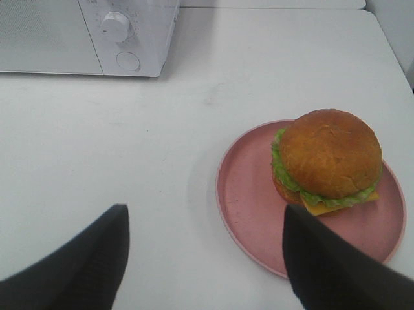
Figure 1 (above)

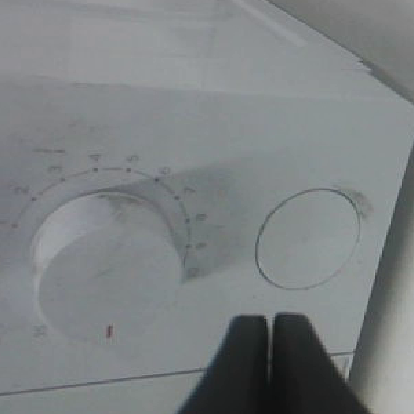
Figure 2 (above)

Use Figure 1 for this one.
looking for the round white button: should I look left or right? left
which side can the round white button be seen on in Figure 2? right
